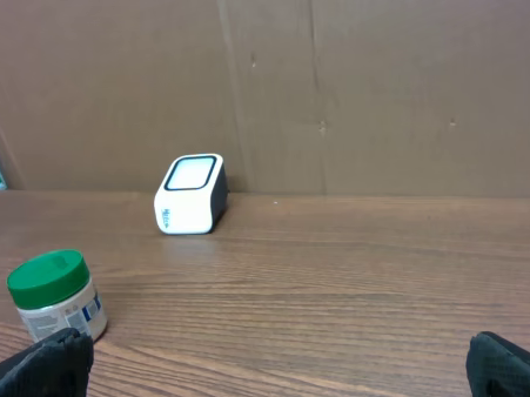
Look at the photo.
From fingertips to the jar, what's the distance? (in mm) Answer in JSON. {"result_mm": 324}
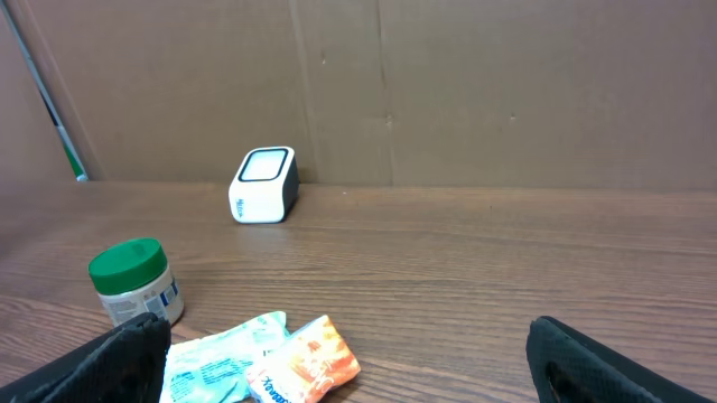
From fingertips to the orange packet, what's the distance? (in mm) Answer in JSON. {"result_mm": 203}
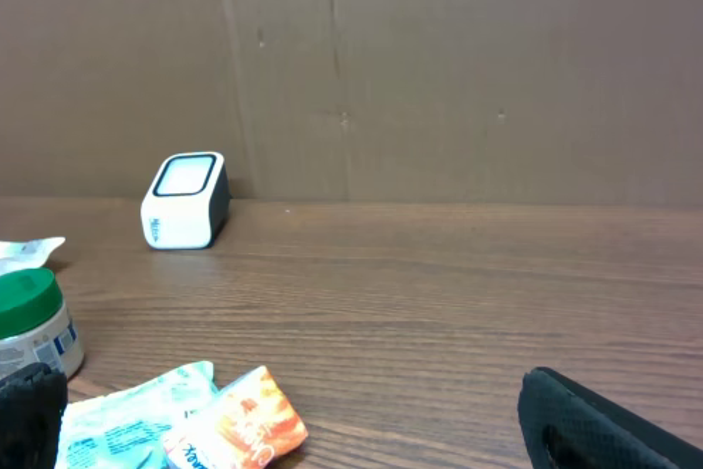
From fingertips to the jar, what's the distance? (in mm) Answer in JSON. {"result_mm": 324}
